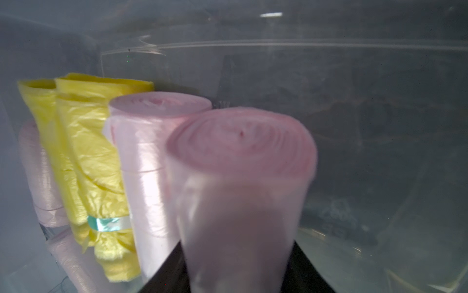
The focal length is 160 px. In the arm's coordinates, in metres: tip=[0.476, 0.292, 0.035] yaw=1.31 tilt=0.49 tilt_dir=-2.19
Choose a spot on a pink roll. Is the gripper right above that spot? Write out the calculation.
Pink roll: at (47, 202)
Spot straight below the gripper: (248, 215)
Error right in the picture ≈ -0.230 m
Error up in the picture ≈ -0.040 m (as if seen from straight overhead; perspective puts the point's pixel above the landing spot)
Picture right, in the arm's axes = (cos(yaw), sin(yaw)) = (cos(1.31), sin(1.31)) = (0.258, 0.966)
Picture up, in the arm's axes = (-sin(yaw), cos(yaw)) = (-0.966, 0.258)
Move = error right · picture right + error up · picture up = -0.230 · (0.258, 0.966) + (-0.040) · (-0.966, 0.258) = (-0.021, -0.233) m
New position = tip + move = (0.476, 0.292) + (-0.021, -0.233) = (0.455, 0.059) m
Length of the move = √((-0.021)² + (-0.233)²) = 0.234 m
Lined up (within 0.02 m)? 0.234 ≥ 0.02, so no
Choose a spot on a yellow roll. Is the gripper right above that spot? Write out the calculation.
Yellow roll: at (86, 93)
Spot straight below the gripper: (248, 215)
Error right in the picture ≈ -0.077 m
Error up in the picture ≈ 0.074 m
Picture right, in the arm's axes = (cos(yaw), sin(yaw)) = (cos(1.31), sin(1.31)) = (0.258, 0.966)
Picture up, in the arm's axes = (-sin(yaw), cos(yaw)) = (-0.966, 0.258)
Move = error right · picture right + error up · picture up = -0.077 · (0.258, 0.966) + 0.074 · (-0.966, 0.258) = (-0.091, -0.055) m
New position = tip + move = (0.476, 0.292) + (-0.091, -0.055) = (0.385, 0.237) m
Length of the move = √((-0.091)² + (-0.055)²) = 0.106 m
Lined up (within 0.02 m)? 0.106 ≥ 0.02, so no
